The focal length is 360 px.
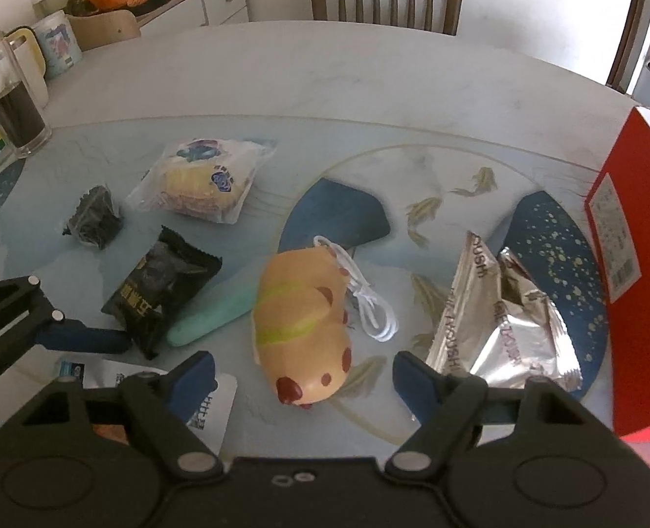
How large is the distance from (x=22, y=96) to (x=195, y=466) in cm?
49.6

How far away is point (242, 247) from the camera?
24.6 centimetres

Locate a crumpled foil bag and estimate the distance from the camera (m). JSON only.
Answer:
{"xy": [500, 323], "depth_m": 0.158}

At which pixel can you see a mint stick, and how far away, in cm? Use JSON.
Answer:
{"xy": [210, 318], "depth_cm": 21.0}

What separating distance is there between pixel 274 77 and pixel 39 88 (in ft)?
1.33

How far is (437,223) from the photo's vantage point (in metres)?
0.26

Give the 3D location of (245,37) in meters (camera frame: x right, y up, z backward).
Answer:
(-0.119, 0.353, -0.479)

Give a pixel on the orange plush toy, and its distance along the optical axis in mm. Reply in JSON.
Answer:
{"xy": [302, 323], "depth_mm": 163}

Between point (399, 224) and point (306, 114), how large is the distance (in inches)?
6.34

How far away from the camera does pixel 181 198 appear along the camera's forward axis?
0.24 meters

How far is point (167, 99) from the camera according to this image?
377mm

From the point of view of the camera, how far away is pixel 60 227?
26.6 centimetres

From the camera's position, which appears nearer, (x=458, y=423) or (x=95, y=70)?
(x=458, y=423)

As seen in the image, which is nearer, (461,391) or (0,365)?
(461,391)

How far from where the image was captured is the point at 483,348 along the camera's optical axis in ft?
0.54

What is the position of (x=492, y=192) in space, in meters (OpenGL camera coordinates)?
(0.138, 0.059, -0.273)

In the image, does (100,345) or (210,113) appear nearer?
(100,345)

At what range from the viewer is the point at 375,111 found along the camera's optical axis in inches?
13.34

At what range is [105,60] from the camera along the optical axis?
505mm

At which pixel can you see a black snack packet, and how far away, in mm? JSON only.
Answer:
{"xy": [162, 292], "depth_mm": 192}

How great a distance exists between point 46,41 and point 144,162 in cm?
51.4
